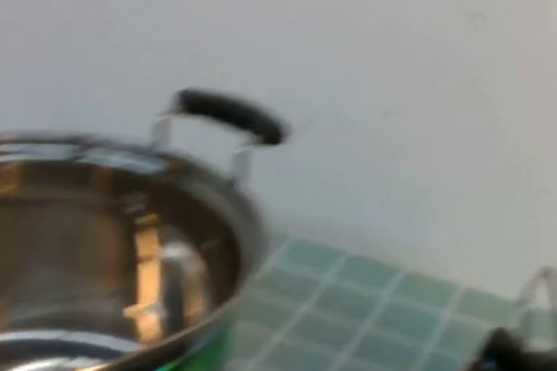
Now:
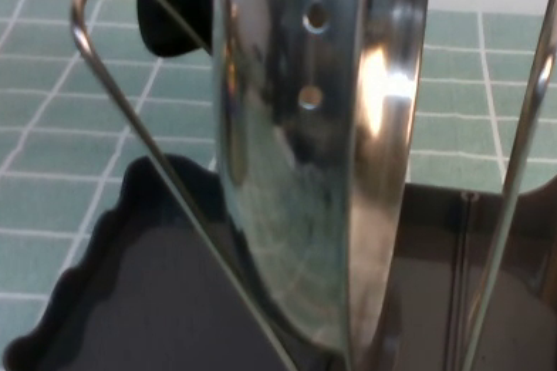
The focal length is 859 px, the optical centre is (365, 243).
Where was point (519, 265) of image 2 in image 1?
out of view
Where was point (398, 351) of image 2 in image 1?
out of view
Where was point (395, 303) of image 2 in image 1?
out of view
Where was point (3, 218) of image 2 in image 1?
out of view
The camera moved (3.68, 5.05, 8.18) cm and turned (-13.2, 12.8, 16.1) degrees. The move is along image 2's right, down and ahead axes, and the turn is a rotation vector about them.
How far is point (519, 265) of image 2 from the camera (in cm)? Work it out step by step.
Match in image 1: out of view, so can't triangulate
Depth by eye ~ 40.8 cm
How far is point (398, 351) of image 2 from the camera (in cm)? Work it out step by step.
Match in image 1: out of view, so can't triangulate
Depth by eye ~ 36.2 cm
